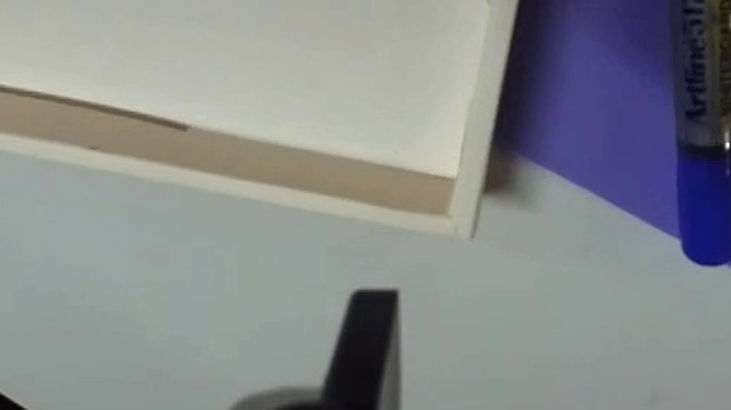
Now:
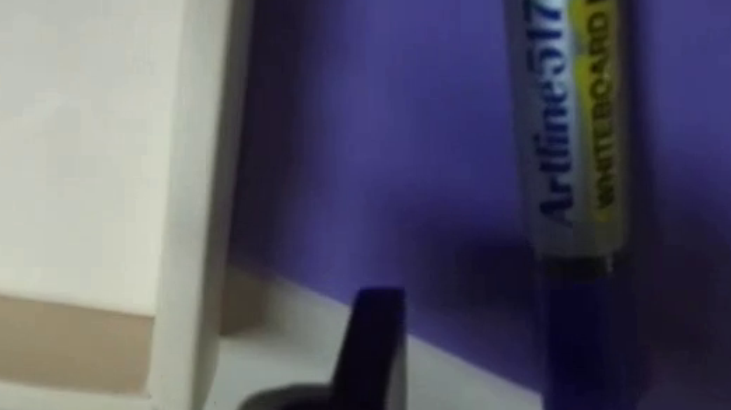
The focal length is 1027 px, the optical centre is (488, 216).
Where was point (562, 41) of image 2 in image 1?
[703, 15]
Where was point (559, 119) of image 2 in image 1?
[699, 61]
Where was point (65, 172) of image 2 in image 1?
[402, 88]
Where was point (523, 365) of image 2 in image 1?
[670, 221]
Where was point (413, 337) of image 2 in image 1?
[601, 199]
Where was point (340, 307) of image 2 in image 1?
[558, 178]
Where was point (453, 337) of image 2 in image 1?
[626, 200]
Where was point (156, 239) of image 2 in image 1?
[451, 130]
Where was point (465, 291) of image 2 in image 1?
[636, 171]
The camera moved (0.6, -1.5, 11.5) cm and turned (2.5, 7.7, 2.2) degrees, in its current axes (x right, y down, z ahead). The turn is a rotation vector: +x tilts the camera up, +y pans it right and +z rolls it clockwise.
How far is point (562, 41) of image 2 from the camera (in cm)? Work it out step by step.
Match in image 1: (703, 15)
Lens distortion: small
With the camera's turn undone = (703, 15) rotated by (-2.5, -7.7, -2.2) degrees = (554, 59)
Parallax in y = 59 - 41 = 18 px
Pixels from centre = 59 - 216 = -157 px
Depth = (focal length · move down - pixels from centre · move ahead) / parallax = (1027 · (-1.5) - (-157) · 11.5) / 18 = (-1540.5 - (-1805.5)) / 18 = 265 / 18 = 14.7 cm
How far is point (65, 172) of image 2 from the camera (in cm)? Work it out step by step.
Match in image 1: (402, 88)
Lens distortion: small
With the camera's turn undone = (402, 88) rotated by (-2.5, -7.7, -2.2) degrees = (257, 137)
Parallax in x = 257 - 65 = 192 px
Pixels from centre = 257 - 488 = -231 px
Depth = (focal length · move right - pixels from centre · move ahead) / parallax = (1027 · 0.6 - (-231) · 11.5) / 192 = (616.2 - (-2656.5)) / 192 = 3272.7 / 192 = 17.0 cm
